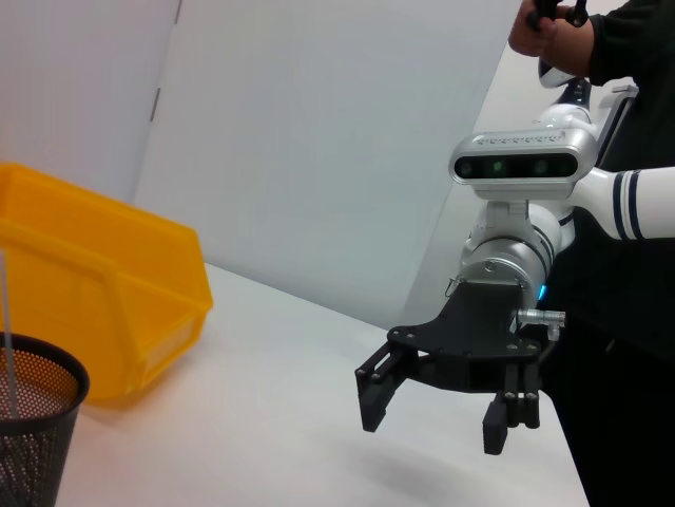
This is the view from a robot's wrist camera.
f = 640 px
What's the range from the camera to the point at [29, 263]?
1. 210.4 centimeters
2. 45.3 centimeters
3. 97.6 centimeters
2
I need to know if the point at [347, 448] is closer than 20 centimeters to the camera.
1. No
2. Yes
1
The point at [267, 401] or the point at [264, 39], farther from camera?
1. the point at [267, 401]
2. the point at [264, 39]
2
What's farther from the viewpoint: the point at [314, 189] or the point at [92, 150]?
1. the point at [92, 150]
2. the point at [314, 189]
2
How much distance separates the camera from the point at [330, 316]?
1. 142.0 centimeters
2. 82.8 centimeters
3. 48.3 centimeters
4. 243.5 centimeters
2
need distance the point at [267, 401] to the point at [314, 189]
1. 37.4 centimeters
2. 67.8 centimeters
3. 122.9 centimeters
1
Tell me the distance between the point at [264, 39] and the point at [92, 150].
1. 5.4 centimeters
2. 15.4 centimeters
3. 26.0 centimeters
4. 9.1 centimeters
3
